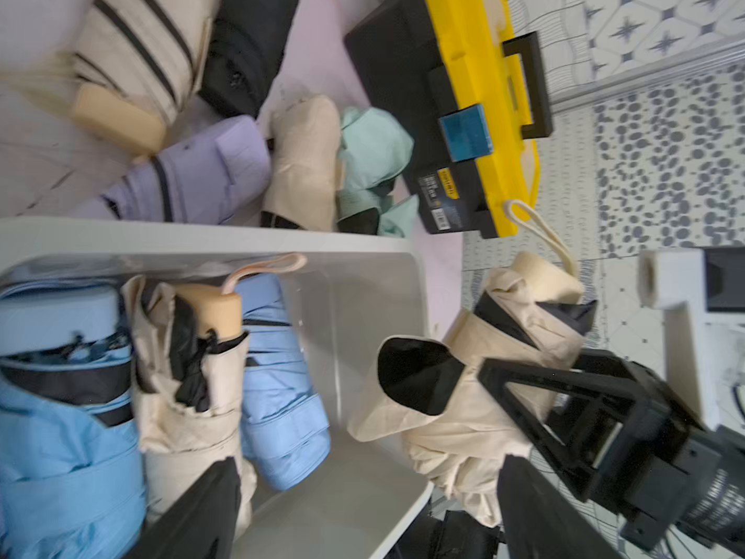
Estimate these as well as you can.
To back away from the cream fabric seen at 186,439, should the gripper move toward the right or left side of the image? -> right
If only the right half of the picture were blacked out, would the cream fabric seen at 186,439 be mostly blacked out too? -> no
